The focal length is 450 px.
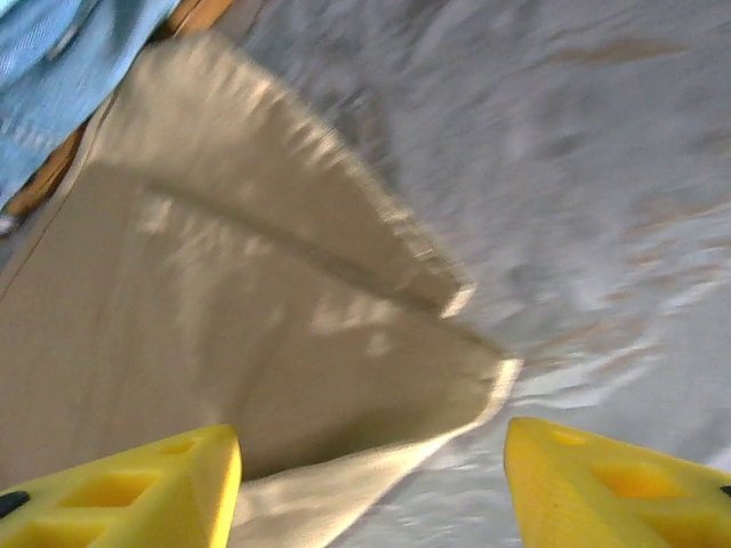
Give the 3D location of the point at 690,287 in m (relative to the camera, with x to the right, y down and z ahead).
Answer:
(0.121, 0.005, 0.165)

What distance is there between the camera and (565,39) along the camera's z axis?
18.2 cm

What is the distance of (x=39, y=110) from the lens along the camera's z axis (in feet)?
0.757

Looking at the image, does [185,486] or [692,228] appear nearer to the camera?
[185,486]

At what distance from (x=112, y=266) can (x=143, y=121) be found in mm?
89

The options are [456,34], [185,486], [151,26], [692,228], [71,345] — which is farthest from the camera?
[71,345]

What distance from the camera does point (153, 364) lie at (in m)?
0.257

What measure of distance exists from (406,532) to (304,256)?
0.451ft

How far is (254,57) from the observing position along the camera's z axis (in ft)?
0.776

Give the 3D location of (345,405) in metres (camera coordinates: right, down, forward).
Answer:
(-0.010, 0.063, 0.213)

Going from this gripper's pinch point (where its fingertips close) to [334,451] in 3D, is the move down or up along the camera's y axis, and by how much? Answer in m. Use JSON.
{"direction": "down", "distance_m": 0.050}

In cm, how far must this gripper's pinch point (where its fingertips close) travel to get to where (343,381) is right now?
12.2

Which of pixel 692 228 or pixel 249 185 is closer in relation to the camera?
pixel 692 228

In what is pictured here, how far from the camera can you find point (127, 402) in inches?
10.36

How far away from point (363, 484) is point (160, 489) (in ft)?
0.498

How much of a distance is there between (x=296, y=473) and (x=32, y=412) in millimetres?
208

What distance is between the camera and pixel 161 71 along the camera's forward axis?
242 mm

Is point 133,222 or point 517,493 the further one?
point 133,222

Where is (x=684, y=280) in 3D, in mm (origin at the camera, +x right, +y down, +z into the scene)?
(119, 2, 166)

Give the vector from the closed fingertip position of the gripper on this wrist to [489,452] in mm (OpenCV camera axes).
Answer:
(51, 41, 96)

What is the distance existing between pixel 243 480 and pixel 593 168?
22.3 centimetres

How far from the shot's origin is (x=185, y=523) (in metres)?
0.069

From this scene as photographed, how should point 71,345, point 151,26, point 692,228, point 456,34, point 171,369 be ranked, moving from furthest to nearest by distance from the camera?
point 71,345, point 171,369, point 151,26, point 456,34, point 692,228

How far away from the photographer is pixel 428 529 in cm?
19.8

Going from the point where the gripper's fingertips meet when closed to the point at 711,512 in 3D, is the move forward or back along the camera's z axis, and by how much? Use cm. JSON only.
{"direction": "back", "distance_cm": 3.6}

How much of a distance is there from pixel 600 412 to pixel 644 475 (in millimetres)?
117

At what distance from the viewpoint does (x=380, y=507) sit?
206 millimetres
